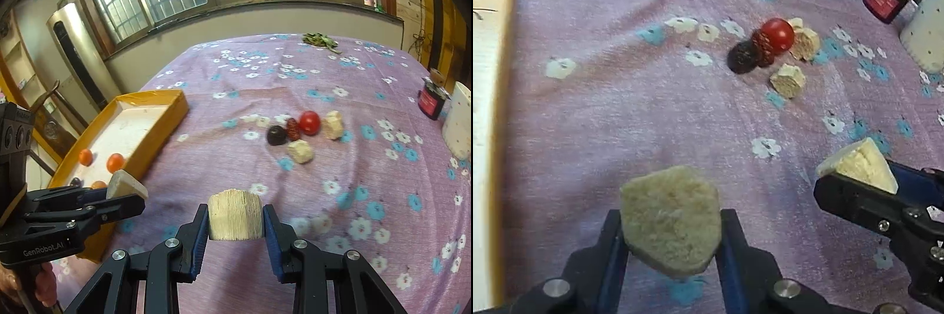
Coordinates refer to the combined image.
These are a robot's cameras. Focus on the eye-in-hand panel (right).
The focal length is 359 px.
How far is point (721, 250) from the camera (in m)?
0.099
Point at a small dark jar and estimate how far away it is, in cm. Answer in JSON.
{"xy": [883, 0], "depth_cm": 41.6}
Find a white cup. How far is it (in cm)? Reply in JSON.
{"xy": [941, 29], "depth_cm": 35.3}
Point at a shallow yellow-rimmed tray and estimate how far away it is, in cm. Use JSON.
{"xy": [496, 85], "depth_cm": 15.2}
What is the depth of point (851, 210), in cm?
13.7
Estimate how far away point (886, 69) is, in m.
0.357
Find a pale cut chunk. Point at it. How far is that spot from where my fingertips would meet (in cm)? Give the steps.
Where the fingertips would meet: at (668, 220), depth: about 13.1 cm
Pale cut chunk: at (671, 219), depth: about 9.9 cm
Forward = object depth - fingertip depth = 9.9 - 13.1 = -3.2 cm
Right of the fingertips: about 0.1 cm
Down from the fingertips: about -0.9 cm
Total distance = sqrt(forward^2 + right^2 + down^2) = sqrt((-3.2)^2 + 0.1^2 + (-0.9)^2) = 3.3 cm
